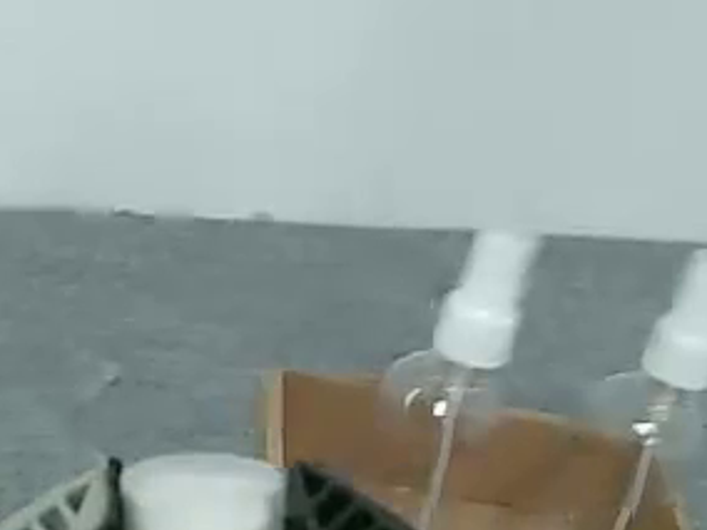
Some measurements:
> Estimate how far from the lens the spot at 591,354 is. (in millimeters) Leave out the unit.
579
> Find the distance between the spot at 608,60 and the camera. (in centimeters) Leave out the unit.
64.5
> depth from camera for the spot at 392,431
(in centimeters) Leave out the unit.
44.5
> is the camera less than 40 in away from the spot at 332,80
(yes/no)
Yes.
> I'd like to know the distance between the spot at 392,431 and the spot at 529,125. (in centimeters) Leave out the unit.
27.5
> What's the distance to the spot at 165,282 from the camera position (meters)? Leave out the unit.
0.545
